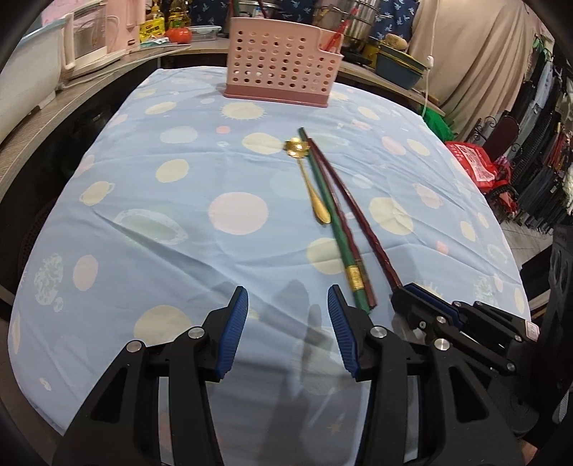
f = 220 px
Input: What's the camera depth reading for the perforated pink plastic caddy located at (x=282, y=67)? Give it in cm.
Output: 28.1 cm
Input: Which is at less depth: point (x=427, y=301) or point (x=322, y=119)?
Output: point (x=427, y=301)
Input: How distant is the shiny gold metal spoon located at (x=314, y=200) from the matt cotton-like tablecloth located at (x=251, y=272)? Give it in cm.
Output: 9.0 cm
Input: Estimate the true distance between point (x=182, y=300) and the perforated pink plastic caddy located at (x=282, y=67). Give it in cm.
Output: 34.9 cm
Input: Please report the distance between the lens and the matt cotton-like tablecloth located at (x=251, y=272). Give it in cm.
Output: 14.9 cm
